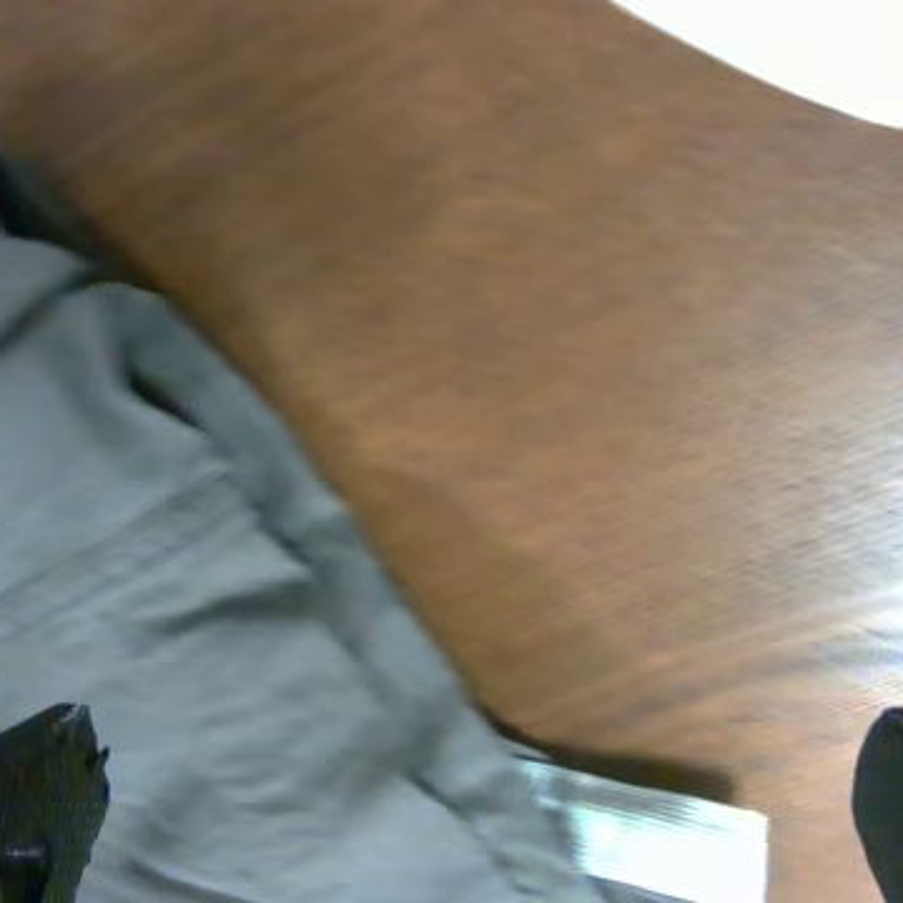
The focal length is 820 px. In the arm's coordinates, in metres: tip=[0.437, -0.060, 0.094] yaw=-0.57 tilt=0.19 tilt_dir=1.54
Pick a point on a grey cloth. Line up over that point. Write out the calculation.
Grey cloth: at (16, 522)
Where the gripper would land: (523, 478)
Gap right in the picture ≈ -0.133 m
Gap up in the picture ≈ -0.017 m
Picture right, in the arm's axes = (cos(yaw), sin(yaw)) = (cos(-0.57), sin(-0.57)) = (0.842, -0.540)
Picture up, in the arm's axes = (-sin(yaw), cos(yaw)) = (0.540, 0.842)
Move = gap right * picture right + gap up * picture up = -0.133 * (0.842, -0.540) + (-0.017) * (0.540, 0.842) = (-0.121, 0.058) m
New position = tip + move = (0.437, -0.060) + (-0.121, 0.058) = (0.316, -0.002) m
Distance to move = sqrt((-0.121)^2 + 0.058^2) = 0.134 m
Lined up before moving (within 0.02 m)? 0.134 >= 0.02, so no
